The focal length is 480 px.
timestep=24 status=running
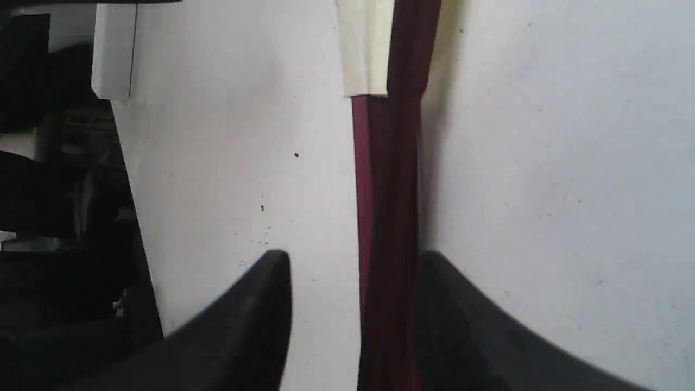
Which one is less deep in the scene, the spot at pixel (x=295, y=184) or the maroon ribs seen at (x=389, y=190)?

the maroon ribs seen at (x=389, y=190)

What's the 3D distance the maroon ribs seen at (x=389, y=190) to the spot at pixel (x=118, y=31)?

around 20.4 inches

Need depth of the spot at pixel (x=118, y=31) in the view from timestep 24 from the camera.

around 22.1 inches

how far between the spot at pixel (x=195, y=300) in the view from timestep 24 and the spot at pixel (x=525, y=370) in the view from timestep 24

around 13.7 inches

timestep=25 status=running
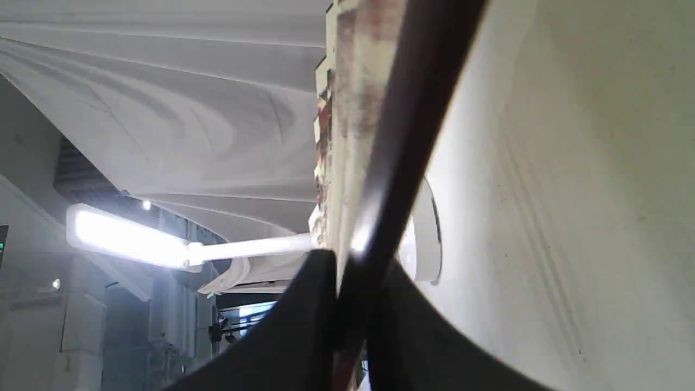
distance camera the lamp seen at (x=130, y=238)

around 21.8 inches

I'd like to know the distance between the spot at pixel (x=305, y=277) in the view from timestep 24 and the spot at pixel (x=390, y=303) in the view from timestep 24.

around 3.3 inches

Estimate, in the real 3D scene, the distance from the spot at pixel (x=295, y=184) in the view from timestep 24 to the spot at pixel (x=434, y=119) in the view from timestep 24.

around 4.0 inches

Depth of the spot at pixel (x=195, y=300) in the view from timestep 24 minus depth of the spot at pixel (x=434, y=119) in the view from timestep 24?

around 7.9 inches

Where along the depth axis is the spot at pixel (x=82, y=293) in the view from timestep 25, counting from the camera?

around 157.0 inches

